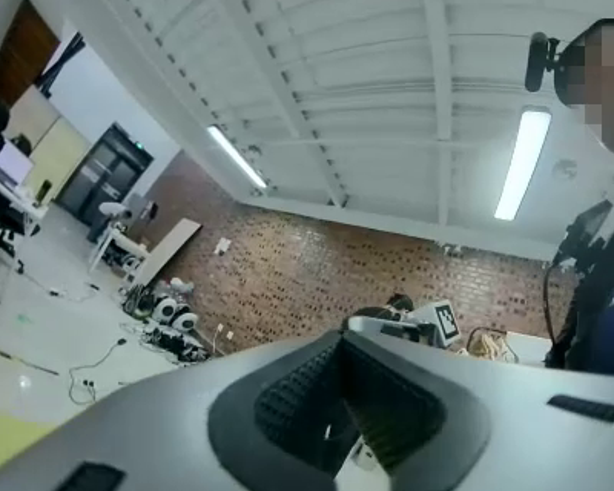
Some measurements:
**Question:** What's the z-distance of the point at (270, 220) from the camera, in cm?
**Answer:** approximately 400.7 cm

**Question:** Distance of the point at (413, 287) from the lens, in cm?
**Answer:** approximately 246.1 cm

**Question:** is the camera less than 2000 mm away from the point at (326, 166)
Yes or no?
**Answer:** no

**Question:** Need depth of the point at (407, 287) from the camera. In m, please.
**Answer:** approximately 2.499 m

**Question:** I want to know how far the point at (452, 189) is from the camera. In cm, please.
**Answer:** approximately 224.4 cm

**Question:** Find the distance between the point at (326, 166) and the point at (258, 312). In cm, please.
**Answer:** approximately 220.6 cm

